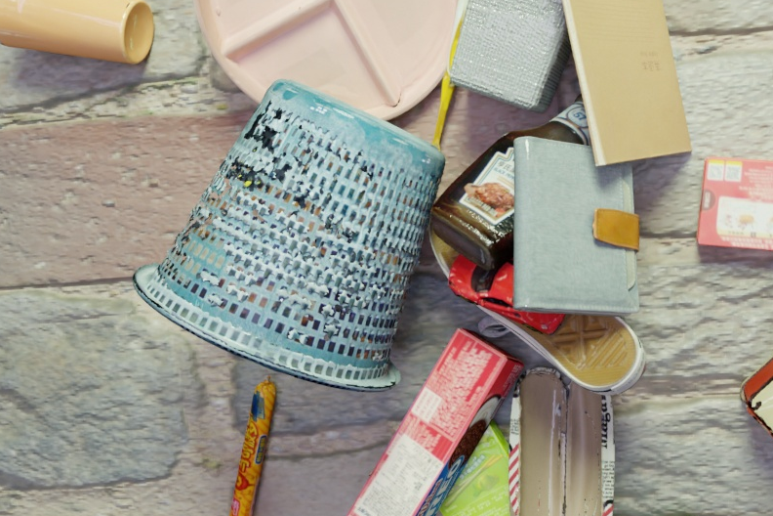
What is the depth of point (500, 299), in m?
0.699
